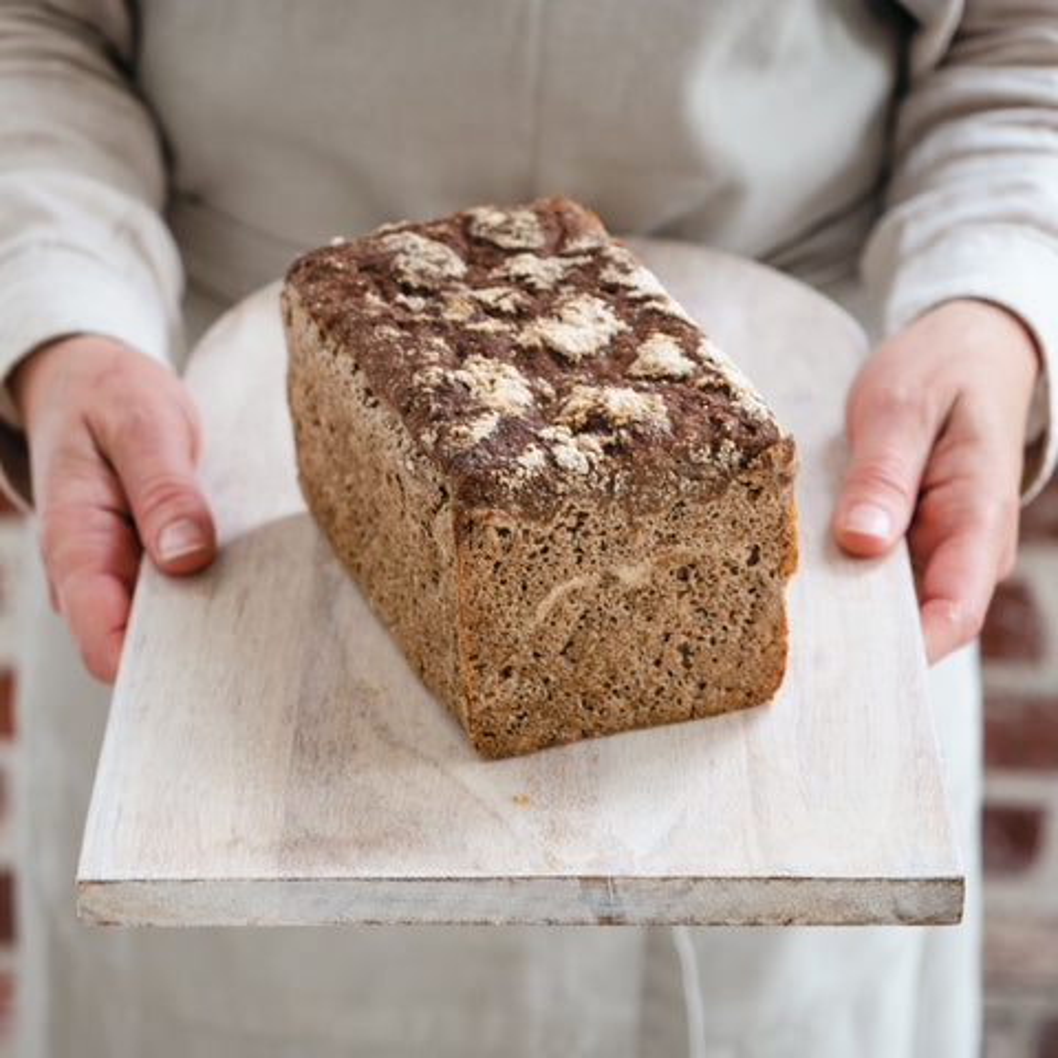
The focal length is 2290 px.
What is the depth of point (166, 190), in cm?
89.2
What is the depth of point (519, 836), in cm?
64.6
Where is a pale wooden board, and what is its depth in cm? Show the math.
Pixel: (395, 779)
Opposite edges: (111, 726), (924, 699)
Span in the image = sqrt((924 - 111)^2 + (726 - 699)^2) = 813 px
Physical span ≈ 23.7 cm
Depth = focal length * physical span / span in the image = 2290 * 23.7 / 813 = 66.8 cm
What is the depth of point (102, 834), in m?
0.646
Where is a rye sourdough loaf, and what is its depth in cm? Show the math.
Pixel: (538, 472)
Opposite edges: (358, 239), (724, 710)
Span in the image = sqrt((724 - 358)^2 + (710 - 239)^2) = 596 px
Physical span ≈ 17.6 cm
Depth = focal length * physical span / span in the image = 2290 * 17.6 / 596 = 67.6 cm
